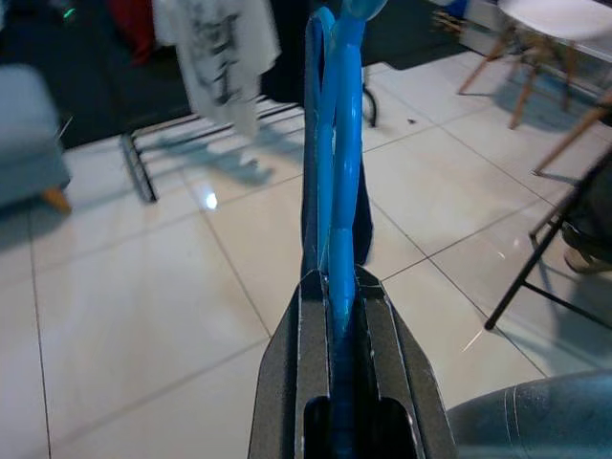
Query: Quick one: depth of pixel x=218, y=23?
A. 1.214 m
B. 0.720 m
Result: A
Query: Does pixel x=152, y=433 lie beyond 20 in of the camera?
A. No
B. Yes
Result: B
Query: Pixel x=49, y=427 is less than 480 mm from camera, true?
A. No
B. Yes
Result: A
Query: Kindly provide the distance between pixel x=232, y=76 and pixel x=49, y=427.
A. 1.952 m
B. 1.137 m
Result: B
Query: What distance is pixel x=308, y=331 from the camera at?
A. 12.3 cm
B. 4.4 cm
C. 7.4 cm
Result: C
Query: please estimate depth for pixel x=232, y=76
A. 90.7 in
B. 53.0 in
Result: B
